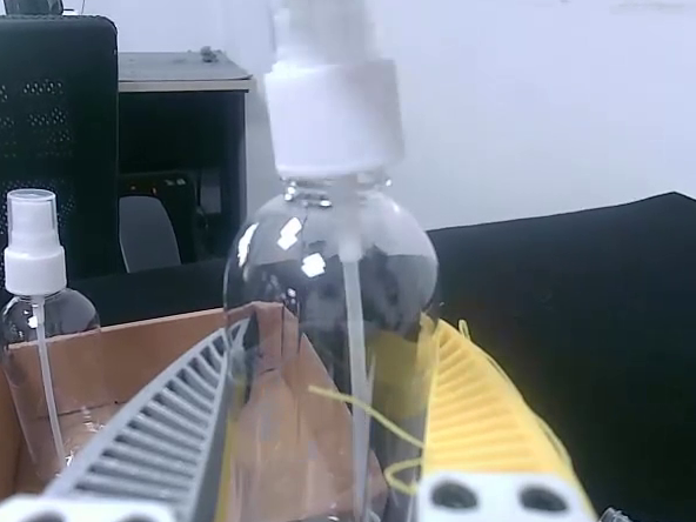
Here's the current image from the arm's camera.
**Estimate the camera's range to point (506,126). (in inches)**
Around 40.1 inches

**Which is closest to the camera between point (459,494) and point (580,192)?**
Point (459,494)

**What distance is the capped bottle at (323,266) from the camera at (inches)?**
Around 3.7 inches

